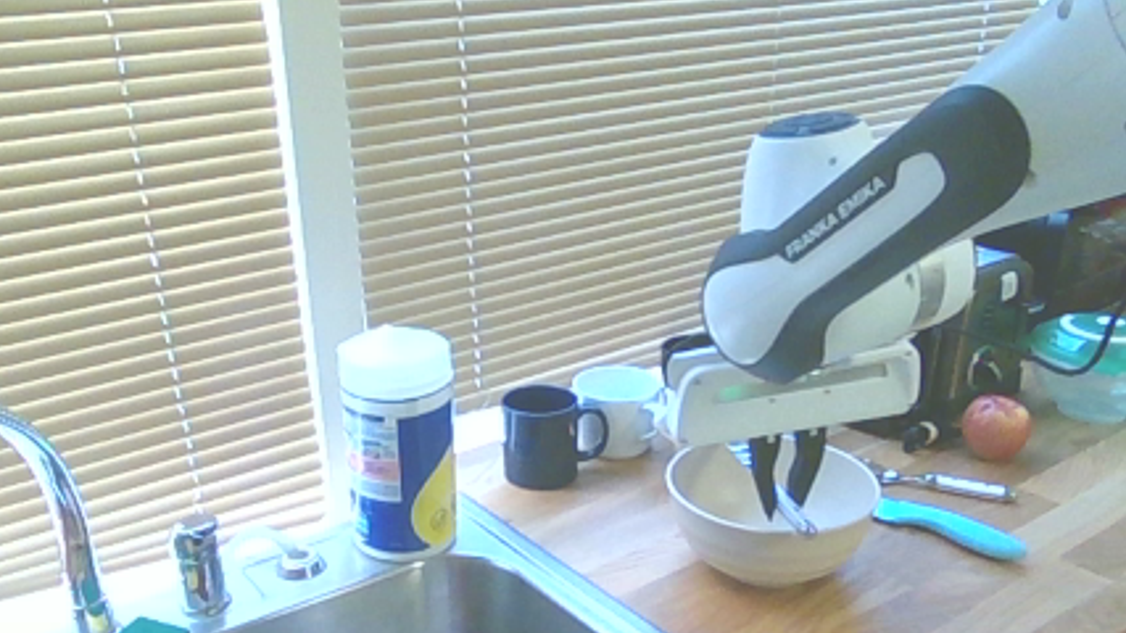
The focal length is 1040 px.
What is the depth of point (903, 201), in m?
0.53
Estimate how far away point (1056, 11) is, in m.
0.47
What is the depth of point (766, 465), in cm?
86.7
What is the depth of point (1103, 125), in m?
0.46
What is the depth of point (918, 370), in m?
0.81
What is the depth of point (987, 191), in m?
0.49
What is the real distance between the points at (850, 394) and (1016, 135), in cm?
37.3
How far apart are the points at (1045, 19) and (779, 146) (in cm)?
23.4
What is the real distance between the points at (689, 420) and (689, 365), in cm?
4.7
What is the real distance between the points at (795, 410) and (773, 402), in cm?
2.0
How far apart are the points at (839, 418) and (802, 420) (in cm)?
3.0
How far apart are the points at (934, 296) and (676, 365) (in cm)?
20.8
